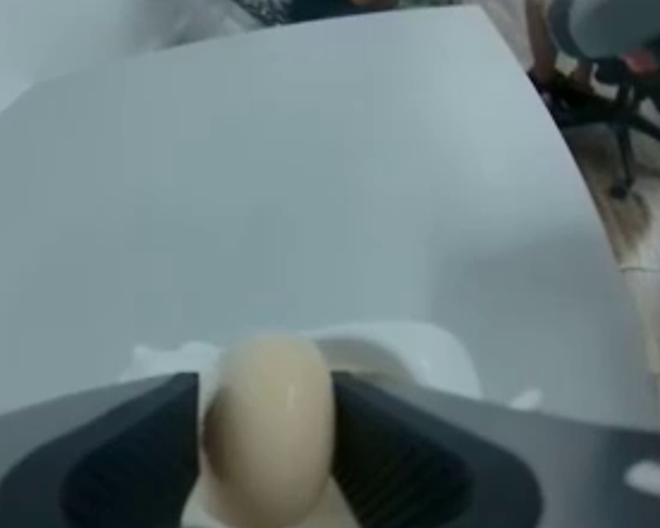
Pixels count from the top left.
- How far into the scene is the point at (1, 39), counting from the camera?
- Somewhere near 49.7 cm.
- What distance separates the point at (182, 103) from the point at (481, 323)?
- approx 39.2 cm
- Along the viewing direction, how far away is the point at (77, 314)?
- Estimated at 21.6 cm.
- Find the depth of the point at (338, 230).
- Close to 23.7 cm.
